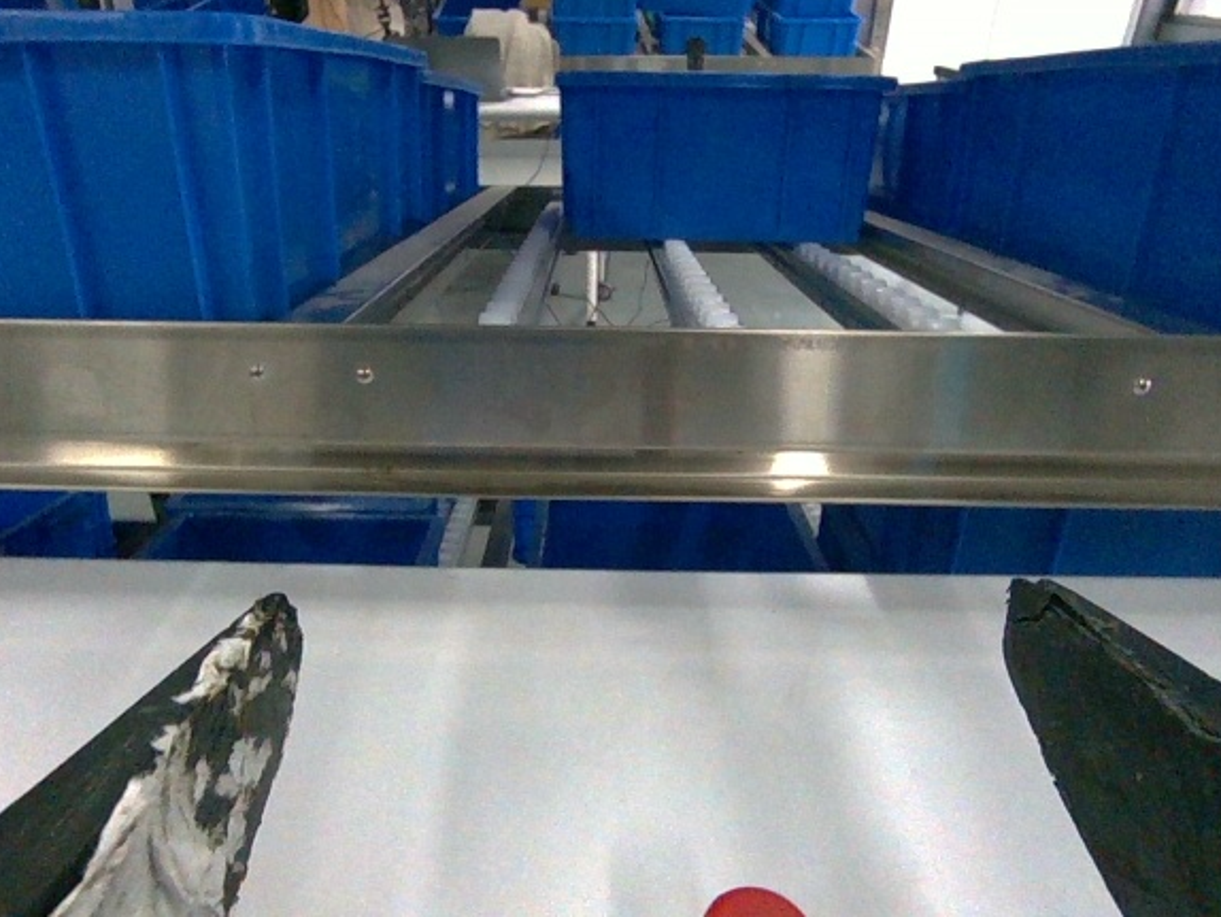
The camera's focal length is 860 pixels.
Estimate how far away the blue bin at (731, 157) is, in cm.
88.2
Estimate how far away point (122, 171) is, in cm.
42.0
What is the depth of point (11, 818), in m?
0.066
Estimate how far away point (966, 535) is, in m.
0.821
